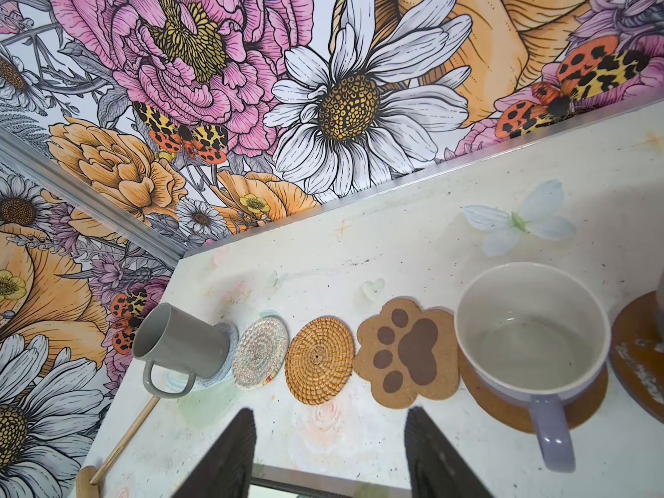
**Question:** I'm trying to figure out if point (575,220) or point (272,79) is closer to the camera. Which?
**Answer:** Point (575,220).

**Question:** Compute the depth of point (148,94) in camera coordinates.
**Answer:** It's 45 cm away.

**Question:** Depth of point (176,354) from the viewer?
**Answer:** About 40 cm from the camera.

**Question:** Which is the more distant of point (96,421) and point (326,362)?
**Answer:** The farther one is point (96,421).

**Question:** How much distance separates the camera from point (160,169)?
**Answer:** I'd say 58 cm.

